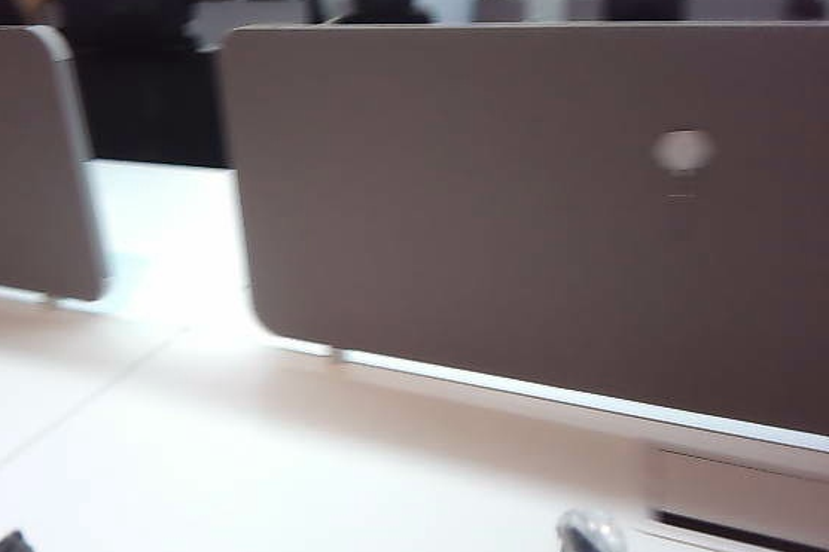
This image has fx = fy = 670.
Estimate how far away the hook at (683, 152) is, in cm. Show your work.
Actual size ≈ 3.4 cm
Endpoints: (683, 130), (683, 174)
Size in the image = 174 - 130 = 44 px
Distance from the camera = focal length · actual size / size in the image = 670 · 3.4 / 44 = 51.8 cm
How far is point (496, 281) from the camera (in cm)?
62.1
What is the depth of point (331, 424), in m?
0.63
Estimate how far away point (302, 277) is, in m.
0.70
